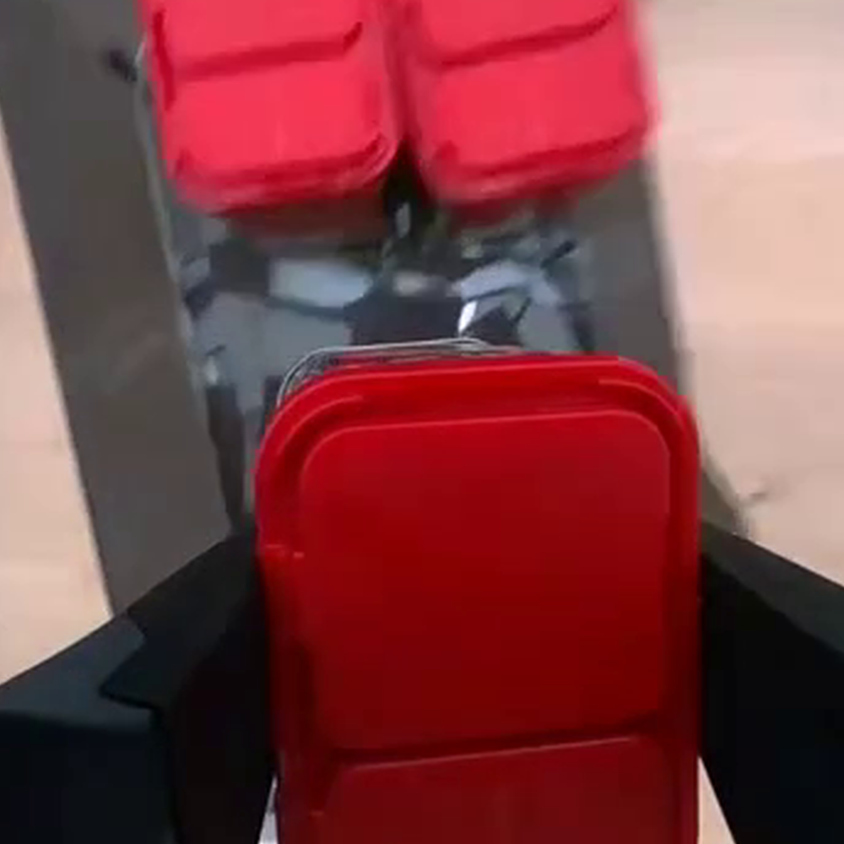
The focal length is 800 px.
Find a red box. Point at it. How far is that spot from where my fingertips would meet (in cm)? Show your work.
Where the fingertips would meet: at (462, 552), depth ≈ 11.0 cm
Red box: at (477, 482), depth ≈ 8.3 cm
Forward = object depth - fingertip depth = 8.3 - 11.0 = -2.7 cm
Right of the fingertips ≈ -0.1 cm
Down from the fingertips ≈ -1.2 cm
Distance = √(forward² + right² + down²) = √((-2.7)² + (-0.1)² + (-1.2)²) = 3.0 cm
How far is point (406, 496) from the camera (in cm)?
8.3
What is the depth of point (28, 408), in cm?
24.7
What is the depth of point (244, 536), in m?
0.10
